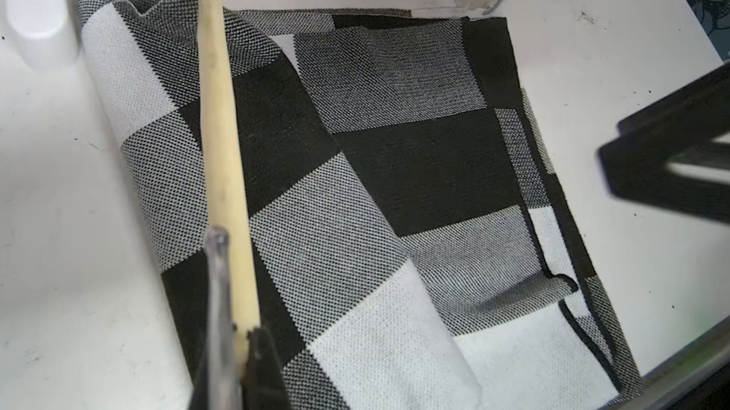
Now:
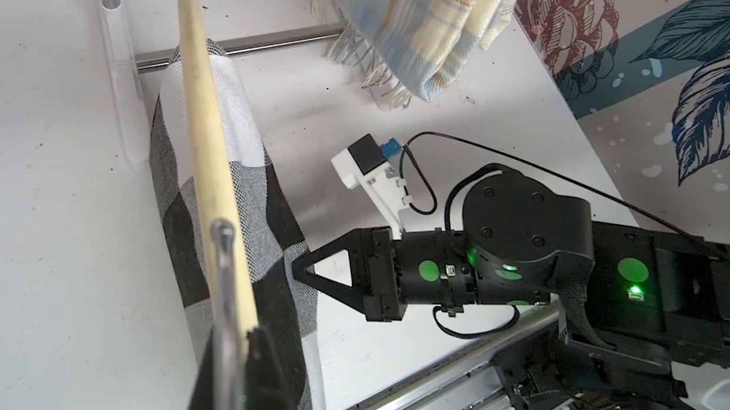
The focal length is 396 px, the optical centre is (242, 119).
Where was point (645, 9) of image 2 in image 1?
out of view
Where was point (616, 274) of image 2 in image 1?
moved
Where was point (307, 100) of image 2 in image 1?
out of view
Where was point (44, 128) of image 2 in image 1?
out of view
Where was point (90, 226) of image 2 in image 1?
out of view
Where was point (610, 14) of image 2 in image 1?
out of view
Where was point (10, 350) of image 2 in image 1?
out of view
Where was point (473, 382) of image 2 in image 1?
out of view
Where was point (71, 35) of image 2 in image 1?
out of view
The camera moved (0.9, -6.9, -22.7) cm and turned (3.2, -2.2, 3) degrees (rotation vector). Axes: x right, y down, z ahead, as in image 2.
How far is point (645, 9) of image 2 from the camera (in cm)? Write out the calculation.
In image 1: out of view, so can't triangulate
Depth by eye: about 61.0 cm
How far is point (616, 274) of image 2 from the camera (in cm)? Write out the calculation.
In image 1: it moved, so can't triangulate
Depth by eye: about 26.7 cm
